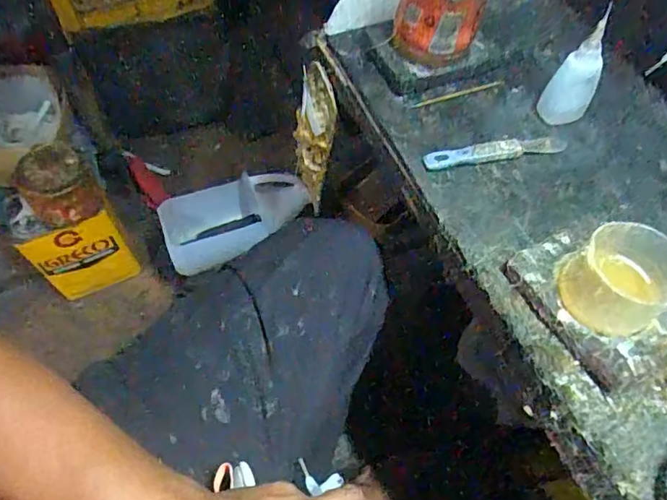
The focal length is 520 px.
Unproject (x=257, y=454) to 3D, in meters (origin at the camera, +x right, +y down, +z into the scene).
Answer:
(-0.062, 0.166, 0.427)

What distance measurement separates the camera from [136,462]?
307 millimetres

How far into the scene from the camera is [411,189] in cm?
47.7

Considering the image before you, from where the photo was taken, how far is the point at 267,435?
435 mm

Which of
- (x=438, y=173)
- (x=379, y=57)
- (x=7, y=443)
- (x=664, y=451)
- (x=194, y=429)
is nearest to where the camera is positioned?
(x=7, y=443)

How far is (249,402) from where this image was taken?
436 mm

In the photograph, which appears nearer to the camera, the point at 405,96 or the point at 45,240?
the point at 405,96

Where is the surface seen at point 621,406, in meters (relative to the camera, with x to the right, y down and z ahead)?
(0.196, 0.106, 0.365)

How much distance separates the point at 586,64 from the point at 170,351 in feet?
1.422

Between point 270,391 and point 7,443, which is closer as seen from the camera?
point 7,443

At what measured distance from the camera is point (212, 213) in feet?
3.144

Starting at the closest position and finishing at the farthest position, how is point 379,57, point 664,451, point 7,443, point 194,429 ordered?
point 7,443 → point 664,451 → point 194,429 → point 379,57

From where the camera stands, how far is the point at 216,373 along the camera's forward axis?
1.414 feet

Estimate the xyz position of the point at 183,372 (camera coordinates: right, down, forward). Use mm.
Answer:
(-123, 100, 424)

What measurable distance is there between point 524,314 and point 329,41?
0.366 m

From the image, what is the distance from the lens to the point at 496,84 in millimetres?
526

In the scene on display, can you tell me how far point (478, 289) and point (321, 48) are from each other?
1.082 feet

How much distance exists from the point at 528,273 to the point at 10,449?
1.175ft

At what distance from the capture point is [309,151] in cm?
65.2

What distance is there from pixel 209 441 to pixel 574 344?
28.6 centimetres

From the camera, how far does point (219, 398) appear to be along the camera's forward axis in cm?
42.8

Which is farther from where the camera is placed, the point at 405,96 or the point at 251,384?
the point at 405,96

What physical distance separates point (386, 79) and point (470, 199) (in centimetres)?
15.5
